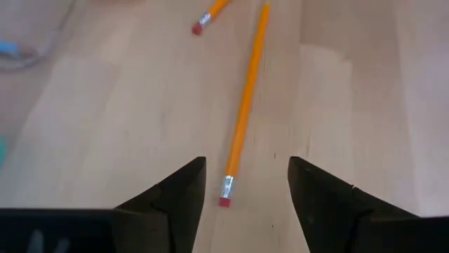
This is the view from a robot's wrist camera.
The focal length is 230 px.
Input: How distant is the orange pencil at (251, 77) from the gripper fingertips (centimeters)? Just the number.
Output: 9.5
